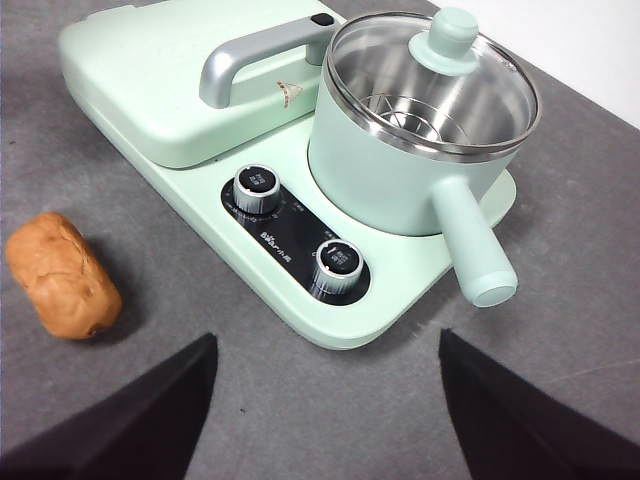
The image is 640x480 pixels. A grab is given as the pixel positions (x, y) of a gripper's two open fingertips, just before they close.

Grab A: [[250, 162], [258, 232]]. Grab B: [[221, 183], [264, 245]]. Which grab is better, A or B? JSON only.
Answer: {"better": "A", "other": "slips"}

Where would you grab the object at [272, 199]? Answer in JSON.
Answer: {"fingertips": [[236, 165], [283, 224]]}

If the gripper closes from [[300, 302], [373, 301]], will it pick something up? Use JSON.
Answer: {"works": false, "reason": "slips"}

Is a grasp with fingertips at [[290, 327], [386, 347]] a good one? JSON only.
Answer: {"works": false, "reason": "misses"}

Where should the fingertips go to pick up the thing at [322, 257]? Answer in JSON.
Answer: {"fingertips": [[298, 255], [371, 286]]}

